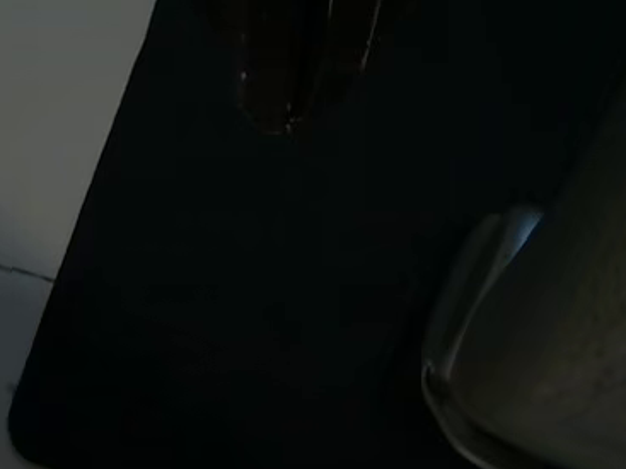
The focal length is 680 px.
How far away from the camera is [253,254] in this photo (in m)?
0.480

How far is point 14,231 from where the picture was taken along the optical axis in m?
0.496

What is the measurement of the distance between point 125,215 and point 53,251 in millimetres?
61

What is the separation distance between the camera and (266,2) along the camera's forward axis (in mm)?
73

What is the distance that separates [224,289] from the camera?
0.477 meters

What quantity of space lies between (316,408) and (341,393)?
0.78 inches

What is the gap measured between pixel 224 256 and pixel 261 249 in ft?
0.090

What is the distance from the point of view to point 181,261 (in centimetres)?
48.3

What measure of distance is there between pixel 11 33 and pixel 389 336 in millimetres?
391

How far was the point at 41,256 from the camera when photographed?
490 millimetres

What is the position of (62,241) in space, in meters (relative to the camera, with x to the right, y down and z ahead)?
(-0.189, 0.005, 0.492)

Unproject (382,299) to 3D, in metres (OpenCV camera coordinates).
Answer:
(0.046, 0.043, 0.465)

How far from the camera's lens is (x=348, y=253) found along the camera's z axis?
0.474m

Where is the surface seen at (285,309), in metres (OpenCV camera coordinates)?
(-0.020, 0.051, 0.471)

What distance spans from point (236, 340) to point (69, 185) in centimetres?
17.6

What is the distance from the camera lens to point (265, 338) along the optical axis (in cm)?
46.8

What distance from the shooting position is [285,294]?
473 mm
